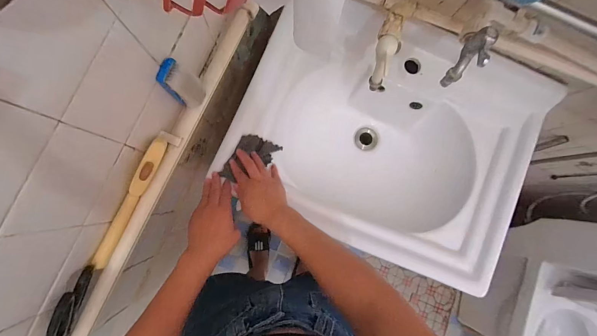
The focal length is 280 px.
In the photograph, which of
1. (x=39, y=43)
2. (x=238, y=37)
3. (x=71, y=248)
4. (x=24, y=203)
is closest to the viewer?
(x=39, y=43)

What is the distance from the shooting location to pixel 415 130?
674mm

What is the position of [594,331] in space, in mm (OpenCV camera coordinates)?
(1036, 571, 1005)

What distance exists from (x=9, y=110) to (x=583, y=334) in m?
1.60

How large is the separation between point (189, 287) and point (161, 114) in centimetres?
24.6

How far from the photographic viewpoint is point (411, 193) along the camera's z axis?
2.275 ft

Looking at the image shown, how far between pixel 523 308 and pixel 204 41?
1.32 m

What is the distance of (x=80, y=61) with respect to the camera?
244 millimetres

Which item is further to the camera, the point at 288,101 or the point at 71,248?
the point at 288,101

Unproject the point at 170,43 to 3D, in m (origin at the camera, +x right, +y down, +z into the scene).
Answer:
(-0.166, -0.161, 0.362)

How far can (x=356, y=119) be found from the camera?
0.72 metres

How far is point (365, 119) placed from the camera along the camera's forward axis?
2.334ft

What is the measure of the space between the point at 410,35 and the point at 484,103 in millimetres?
219

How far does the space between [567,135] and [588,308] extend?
2.271ft

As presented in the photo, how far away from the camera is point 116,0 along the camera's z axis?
0.831ft

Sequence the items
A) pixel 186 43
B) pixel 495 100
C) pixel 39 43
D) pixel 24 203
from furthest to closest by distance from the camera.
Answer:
pixel 495 100 → pixel 186 43 → pixel 24 203 → pixel 39 43

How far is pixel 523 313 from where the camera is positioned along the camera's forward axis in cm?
102.4

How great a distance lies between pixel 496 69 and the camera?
59.0 centimetres

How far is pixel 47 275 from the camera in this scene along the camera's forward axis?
1.044ft

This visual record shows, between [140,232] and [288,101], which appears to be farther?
[288,101]

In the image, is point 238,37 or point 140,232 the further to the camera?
point 238,37

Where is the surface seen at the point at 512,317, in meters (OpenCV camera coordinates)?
(0.780, 0.548, 1.046)

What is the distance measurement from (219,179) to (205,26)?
26.0 cm
